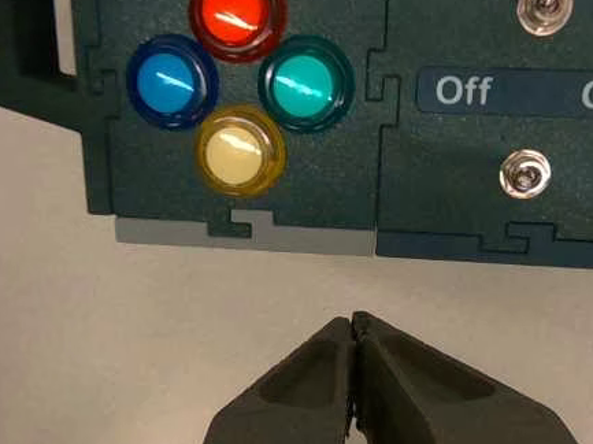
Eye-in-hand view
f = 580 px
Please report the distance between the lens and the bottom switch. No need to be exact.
Approx. 8 inches

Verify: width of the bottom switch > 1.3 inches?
No

